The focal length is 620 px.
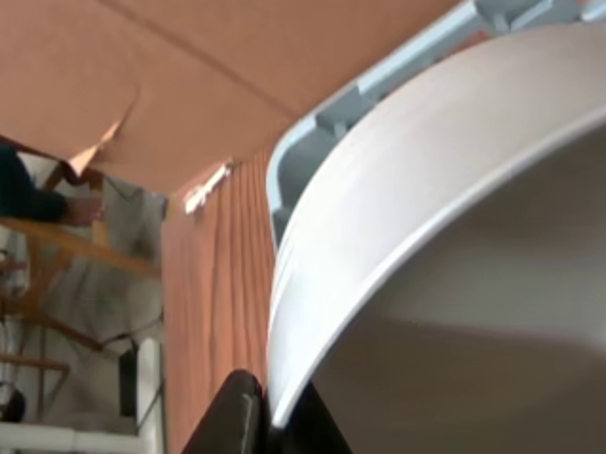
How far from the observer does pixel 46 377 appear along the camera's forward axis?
2.143m

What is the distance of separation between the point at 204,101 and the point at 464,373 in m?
0.348

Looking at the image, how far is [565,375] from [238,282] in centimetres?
36.3

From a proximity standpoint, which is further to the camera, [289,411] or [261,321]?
[261,321]

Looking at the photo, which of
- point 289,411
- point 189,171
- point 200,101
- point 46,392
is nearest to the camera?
point 289,411

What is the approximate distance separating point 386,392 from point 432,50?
0.617ft

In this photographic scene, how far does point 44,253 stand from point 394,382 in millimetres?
2183

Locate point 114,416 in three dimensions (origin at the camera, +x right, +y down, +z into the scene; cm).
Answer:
(-54.4, 54.6, 178.5)

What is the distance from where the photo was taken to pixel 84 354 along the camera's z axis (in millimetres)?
2018

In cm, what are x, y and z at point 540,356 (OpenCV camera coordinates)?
(5.4, 2.9, 14.7)

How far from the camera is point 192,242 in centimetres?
54.9

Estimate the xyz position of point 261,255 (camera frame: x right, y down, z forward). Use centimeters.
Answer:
(-3.3, 2.2, 48.1)

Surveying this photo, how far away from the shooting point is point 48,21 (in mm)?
364

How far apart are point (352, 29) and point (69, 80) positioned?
7.74 inches

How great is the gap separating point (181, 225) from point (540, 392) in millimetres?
460

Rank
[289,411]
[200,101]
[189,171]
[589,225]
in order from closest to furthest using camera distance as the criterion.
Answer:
[289,411]
[589,225]
[200,101]
[189,171]

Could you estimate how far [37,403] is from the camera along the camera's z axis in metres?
2.129

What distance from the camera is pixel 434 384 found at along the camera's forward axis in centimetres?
14.3

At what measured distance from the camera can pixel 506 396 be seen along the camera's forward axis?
0.146m

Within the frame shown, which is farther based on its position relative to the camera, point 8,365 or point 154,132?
point 8,365

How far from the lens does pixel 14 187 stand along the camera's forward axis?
141.8cm

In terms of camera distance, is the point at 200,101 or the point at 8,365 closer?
the point at 200,101

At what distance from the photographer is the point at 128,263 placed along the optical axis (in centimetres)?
191.1
